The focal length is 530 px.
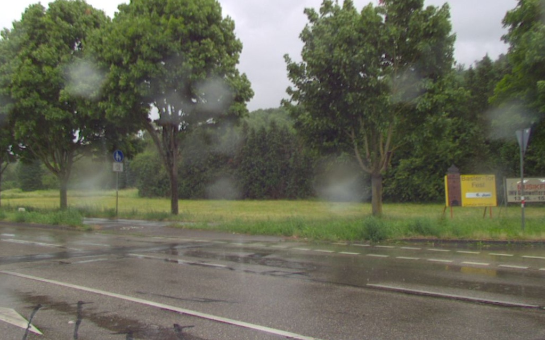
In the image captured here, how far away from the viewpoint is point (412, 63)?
2091cm

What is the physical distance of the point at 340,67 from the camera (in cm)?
1952

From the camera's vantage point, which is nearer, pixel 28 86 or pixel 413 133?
pixel 413 133

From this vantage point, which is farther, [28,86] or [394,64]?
[28,86]

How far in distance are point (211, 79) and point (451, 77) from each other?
929cm

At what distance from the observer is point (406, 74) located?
819 inches

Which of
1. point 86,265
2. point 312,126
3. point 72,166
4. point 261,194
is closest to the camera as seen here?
point 86,265

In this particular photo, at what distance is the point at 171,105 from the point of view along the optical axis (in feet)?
80.5

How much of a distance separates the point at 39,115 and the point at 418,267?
20376 mm

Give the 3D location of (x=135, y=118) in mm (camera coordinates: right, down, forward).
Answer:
(-6174, -2268, 23509)

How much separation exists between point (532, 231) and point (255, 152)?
152 feet

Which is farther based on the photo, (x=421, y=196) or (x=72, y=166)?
(x=421, y=196)

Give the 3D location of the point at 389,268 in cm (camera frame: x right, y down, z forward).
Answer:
(328, 274, 1542)

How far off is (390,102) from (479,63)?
101 feet

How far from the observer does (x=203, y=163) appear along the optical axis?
6611 cm

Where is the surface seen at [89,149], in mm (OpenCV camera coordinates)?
(-10587, -1179, 29854)

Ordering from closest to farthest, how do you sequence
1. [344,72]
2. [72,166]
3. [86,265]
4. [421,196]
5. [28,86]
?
1. [86,265]
2. [344,72]
3. [28,86]
4. [72,166]
5. [421,196]

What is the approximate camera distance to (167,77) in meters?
21.4

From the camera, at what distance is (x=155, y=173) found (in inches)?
2886

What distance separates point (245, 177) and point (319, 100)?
40134 millimetres

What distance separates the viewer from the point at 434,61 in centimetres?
2031

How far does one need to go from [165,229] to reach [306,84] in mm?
7896

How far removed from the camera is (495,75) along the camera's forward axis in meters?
46.5
